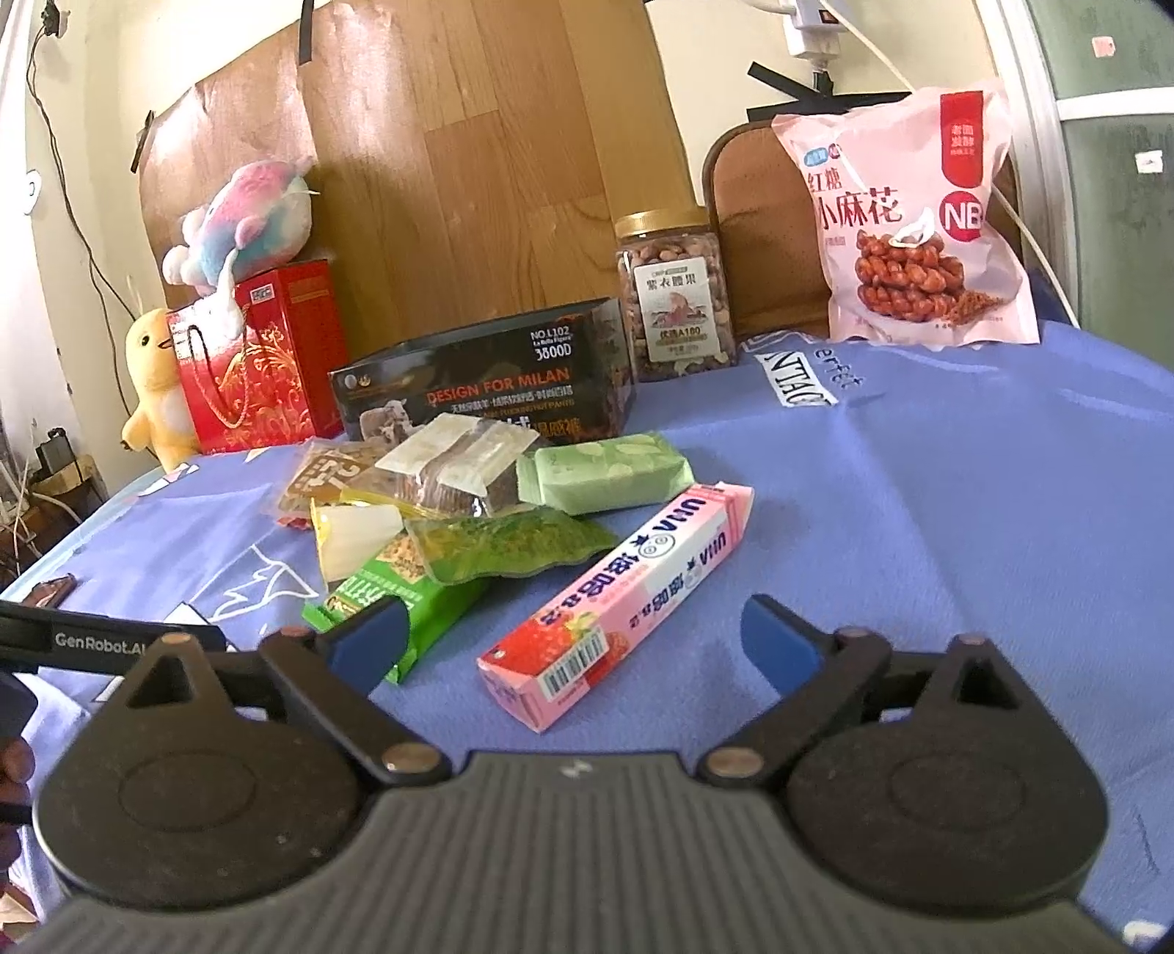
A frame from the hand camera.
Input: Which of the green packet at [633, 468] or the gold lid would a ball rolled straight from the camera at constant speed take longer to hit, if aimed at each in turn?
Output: the gold lid
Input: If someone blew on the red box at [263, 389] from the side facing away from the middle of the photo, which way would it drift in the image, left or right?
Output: right
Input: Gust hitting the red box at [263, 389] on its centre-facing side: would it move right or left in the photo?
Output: left
